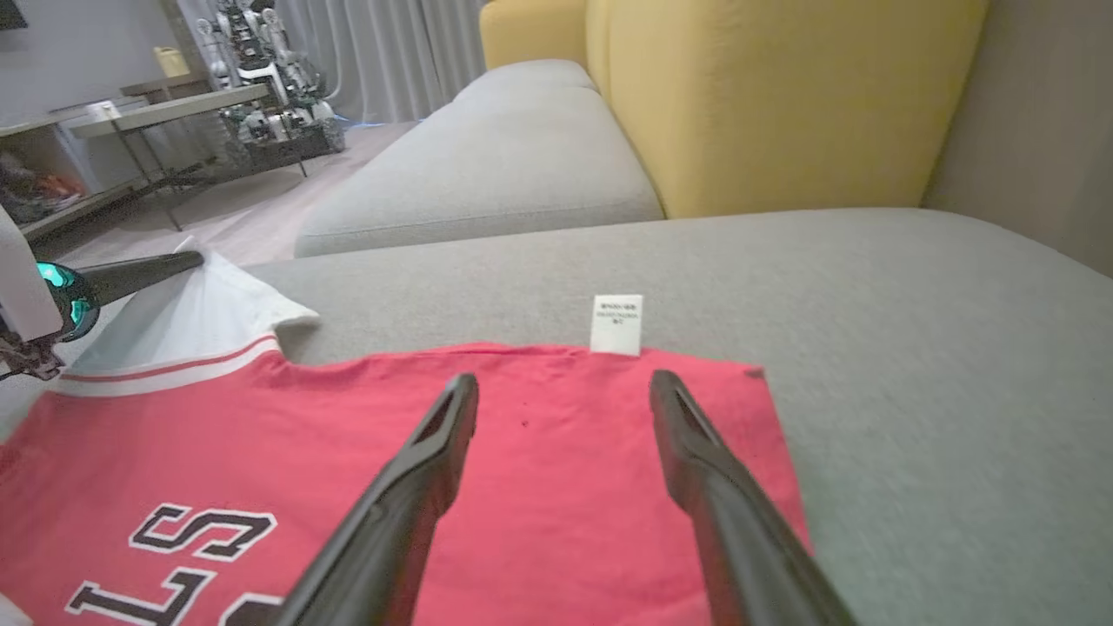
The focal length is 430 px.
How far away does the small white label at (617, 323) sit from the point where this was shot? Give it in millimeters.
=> ~226 mm
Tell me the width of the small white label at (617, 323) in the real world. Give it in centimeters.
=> ~2.6 cm
